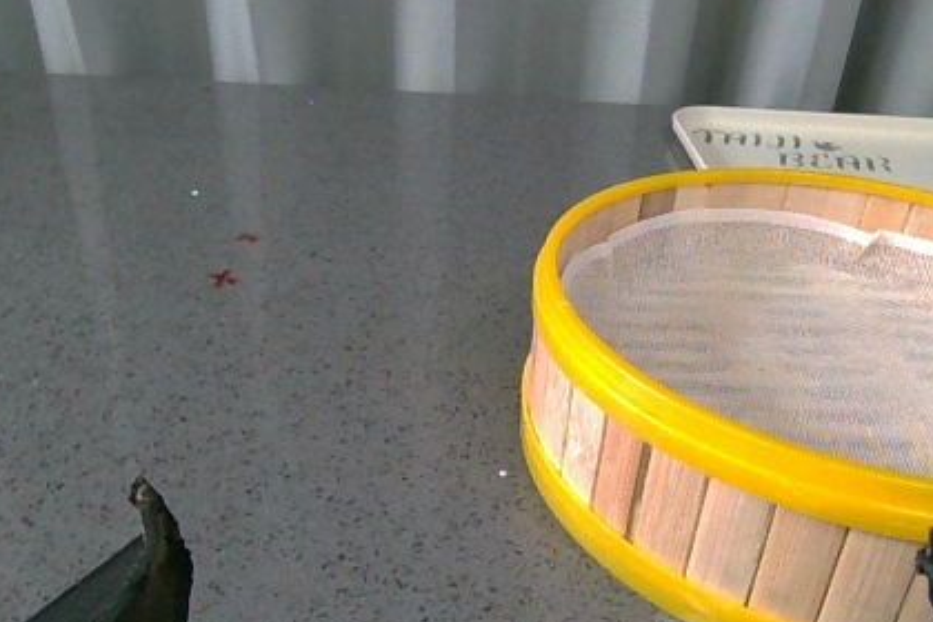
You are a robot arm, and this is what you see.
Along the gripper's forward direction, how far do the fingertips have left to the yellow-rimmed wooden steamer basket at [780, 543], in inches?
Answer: About 3.6 inches.
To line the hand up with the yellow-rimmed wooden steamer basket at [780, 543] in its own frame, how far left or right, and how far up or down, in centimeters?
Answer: Right: 6.9 centimeters, then down: 8.0 centimeters.
